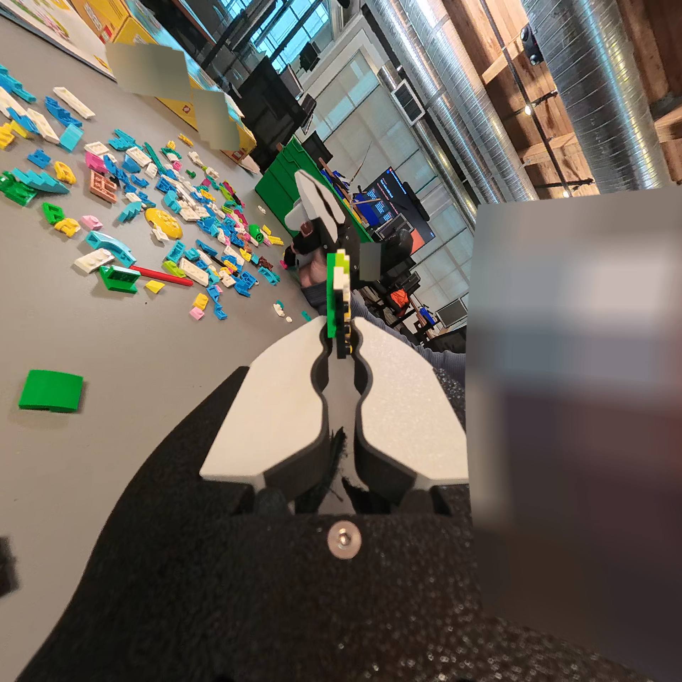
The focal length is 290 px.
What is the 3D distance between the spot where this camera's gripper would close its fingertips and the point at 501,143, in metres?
5.233

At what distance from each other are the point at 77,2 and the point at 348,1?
11.974 ft

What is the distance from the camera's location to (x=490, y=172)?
15.654 feet

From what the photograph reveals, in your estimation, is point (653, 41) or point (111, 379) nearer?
point (111, 379)

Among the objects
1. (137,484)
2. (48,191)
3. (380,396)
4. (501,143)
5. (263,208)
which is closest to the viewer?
(137,484)

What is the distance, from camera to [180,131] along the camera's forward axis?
1.462 feet

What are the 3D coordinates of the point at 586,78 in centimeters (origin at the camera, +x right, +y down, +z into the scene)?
(172.8, -184.6, 201.3)

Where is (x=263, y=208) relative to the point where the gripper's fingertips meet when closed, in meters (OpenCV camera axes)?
(-0.150, -0.244, 0.404)

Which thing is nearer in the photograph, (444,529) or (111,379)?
(444,529)

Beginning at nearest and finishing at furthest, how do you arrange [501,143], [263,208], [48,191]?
[48,191], [263,208], [501,143]

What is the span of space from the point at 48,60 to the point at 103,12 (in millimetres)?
208

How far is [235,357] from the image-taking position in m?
0.226

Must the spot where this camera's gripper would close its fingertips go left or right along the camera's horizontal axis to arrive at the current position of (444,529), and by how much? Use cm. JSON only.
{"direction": "right", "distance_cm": 1.8}

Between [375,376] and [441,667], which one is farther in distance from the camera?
[375,376]

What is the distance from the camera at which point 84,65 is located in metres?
0.315

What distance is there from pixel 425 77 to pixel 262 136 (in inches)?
138.78

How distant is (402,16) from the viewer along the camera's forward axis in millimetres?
4030

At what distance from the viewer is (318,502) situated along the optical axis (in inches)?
8.00

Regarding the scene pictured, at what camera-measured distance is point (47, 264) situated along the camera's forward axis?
148mm

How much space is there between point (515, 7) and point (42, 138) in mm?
5022

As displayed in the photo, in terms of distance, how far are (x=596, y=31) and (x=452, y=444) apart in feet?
10.339

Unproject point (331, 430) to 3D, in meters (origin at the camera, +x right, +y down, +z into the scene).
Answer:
(-0.009, 0.087, 0.278)

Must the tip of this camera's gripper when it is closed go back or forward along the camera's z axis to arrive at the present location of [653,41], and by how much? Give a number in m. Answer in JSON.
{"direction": "forward", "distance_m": 2.143}

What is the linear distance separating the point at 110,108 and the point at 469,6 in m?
5.583

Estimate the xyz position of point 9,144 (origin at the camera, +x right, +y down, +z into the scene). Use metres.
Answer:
(-0.201, -0.119, 0.174)

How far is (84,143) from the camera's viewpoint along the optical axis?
23.3 centimetres

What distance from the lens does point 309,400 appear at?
0.270 feet
